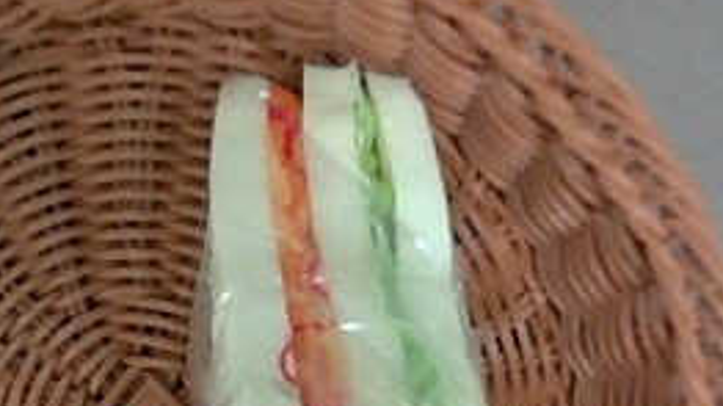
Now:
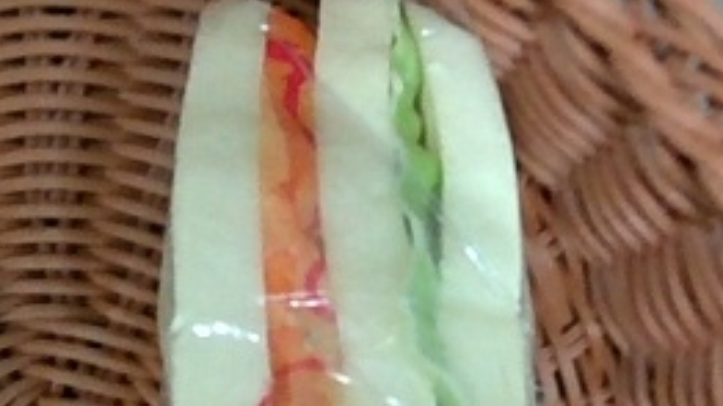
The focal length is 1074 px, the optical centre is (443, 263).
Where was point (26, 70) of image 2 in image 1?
[112, 112]
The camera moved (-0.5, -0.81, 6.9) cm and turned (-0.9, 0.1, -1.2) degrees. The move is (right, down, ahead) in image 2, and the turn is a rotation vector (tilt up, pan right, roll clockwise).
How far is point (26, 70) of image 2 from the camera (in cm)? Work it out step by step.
Same point in image 1: (112, 112)
Lens distortion: small
Corrected for the turn = (112, 112) rotated by (0.9, -0.1, 1.2) degrees = (113, 88)
Parallax in x = 113 - 26 = 87 px
Pixels from centre = 113 - 443 = -330 px
Depth = (focal length · move right - pixels from centre · move ahead) / parallax = (1074 · (-0.5) - (-330) · 6.9) / 87 = (-537 - (-2277)) / 87 = 1740 / 87 = 20.0 cm
